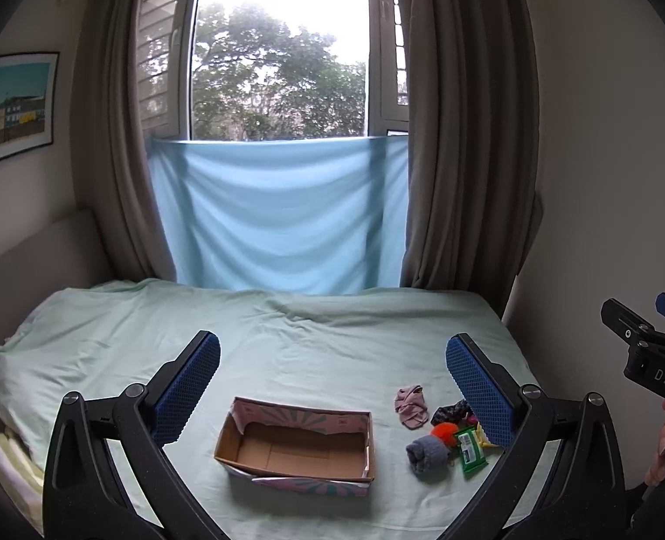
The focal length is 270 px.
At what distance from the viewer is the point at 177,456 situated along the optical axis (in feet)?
1.482

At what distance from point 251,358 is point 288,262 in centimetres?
59.4

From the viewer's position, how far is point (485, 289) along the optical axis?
3.685 ft

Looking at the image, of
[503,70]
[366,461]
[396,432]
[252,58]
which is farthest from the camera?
[252,58]

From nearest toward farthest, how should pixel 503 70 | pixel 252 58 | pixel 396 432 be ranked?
pixel 396 432 → pixel 503 70 → pixel 252 58

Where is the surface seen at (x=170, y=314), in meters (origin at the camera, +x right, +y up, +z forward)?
(-0.661, -0.187, 0.943)

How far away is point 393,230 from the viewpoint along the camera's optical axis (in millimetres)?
1200

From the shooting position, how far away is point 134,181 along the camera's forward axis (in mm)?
930

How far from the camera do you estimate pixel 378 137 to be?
3.318 ft

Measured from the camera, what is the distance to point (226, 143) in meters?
1.032

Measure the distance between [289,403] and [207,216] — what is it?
3.136 ft

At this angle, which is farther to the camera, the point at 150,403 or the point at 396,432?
the point at 396,432

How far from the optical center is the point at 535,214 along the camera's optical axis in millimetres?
841

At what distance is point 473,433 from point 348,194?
99.8 cm

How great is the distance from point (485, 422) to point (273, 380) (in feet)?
2.377

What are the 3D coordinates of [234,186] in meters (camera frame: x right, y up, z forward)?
(-0.447, 0.376, 1.121)

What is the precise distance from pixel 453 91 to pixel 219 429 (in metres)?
1.227

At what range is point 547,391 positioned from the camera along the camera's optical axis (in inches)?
27.30

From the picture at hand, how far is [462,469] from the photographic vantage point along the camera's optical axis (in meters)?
0.429

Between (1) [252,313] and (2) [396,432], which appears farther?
(1) [252,313]

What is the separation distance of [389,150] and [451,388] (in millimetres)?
930

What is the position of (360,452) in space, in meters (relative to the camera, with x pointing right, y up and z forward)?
(0.062, -0.421, 0.513)

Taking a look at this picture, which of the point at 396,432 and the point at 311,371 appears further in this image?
the point at 311,371
